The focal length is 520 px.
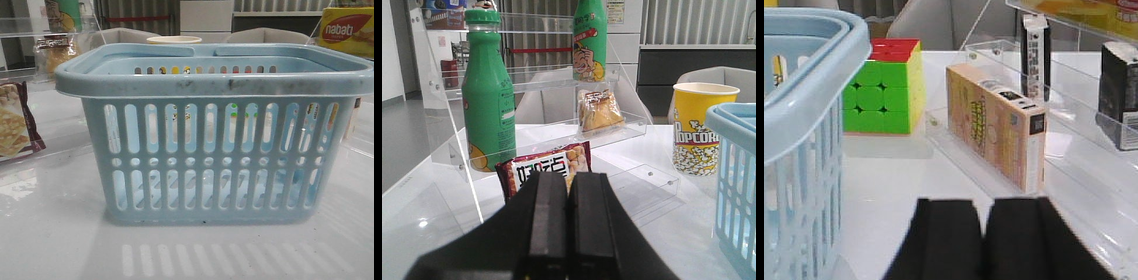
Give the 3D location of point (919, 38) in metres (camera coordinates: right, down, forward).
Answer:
(-0.062, -0.200, 1.022)

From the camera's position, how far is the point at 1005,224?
0.337 ft

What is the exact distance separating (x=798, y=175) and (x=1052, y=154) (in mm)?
338

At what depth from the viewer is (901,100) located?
23.57 inches

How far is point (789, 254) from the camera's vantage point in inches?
11.73

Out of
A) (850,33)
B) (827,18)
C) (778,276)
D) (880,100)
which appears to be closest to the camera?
(778,276)

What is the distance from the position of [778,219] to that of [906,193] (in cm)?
22.7

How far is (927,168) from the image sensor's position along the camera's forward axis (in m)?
0.555

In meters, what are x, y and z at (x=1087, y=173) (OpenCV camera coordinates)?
(0.139, 0.034, 0.535)

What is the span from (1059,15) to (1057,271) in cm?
47.0

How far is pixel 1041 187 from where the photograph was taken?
1.634 ft

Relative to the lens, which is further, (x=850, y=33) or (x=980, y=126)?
(x=980, y=126)

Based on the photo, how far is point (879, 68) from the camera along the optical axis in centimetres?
58.3

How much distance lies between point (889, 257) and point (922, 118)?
26.4 centimetres

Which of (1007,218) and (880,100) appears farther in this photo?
(880,100)

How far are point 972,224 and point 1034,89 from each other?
16.20 inches

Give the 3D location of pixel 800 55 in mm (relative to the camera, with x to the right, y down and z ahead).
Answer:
(-110, -63, 390)

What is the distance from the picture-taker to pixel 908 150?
0.589 meters

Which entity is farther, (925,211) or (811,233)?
(811,233)

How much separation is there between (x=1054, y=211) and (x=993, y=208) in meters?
0.012

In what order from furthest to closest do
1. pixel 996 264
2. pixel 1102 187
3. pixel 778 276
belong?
pixel 1102 187
pixel 778 276
pixel 996 264

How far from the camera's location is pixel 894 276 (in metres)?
0.086

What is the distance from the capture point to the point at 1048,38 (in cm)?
48.2
